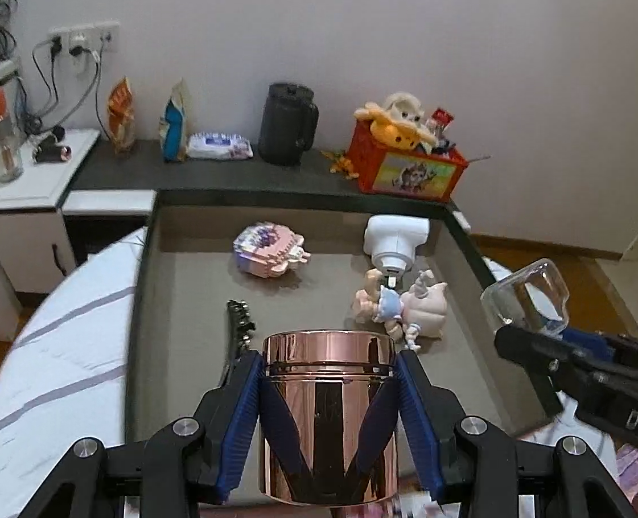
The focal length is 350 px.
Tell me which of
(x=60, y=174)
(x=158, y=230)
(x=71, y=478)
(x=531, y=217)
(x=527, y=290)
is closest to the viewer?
(x=71, y=478)

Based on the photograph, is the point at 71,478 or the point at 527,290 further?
the point at 527,290

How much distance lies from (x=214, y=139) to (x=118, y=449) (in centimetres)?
105.3

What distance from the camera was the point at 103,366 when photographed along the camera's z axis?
204mm

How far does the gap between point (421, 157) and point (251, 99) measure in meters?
0.541

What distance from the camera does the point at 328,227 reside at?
323 mm

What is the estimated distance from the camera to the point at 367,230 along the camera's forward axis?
31.3 centimetres

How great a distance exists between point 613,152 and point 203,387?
2136mm

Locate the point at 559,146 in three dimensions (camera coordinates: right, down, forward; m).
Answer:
(1.112, -0.532, 1.287)

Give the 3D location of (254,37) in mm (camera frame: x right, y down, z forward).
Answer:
(-185, -630, 844)

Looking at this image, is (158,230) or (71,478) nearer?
(71,478)

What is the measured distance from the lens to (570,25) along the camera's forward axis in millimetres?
854

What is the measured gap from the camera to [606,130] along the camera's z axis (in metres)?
1.232

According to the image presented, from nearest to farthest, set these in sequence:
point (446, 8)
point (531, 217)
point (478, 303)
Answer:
1. point (478, 303)
2. point (446, 8)
3. point (531, 217)

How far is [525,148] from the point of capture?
1.282 meters

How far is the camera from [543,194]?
1510mm

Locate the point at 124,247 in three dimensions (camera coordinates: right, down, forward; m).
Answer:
(-0.176, -0.011, 0.283)

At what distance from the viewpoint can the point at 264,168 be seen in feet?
3.267

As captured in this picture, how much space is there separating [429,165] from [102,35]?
3.476ft

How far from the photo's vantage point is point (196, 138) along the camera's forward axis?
3.219 ft

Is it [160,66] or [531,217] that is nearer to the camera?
[160,66]

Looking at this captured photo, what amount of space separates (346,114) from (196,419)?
1.132 meters

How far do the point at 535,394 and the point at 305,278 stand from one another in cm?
21.6
